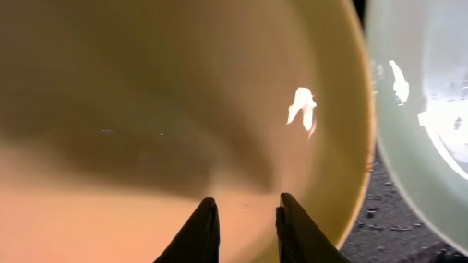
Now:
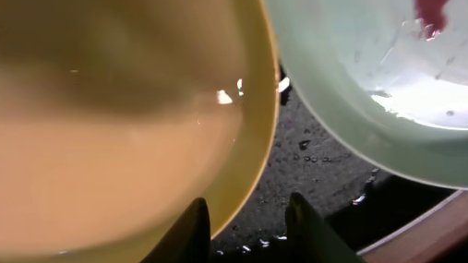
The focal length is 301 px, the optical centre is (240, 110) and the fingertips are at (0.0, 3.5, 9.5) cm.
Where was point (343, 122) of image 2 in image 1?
[442, 205]
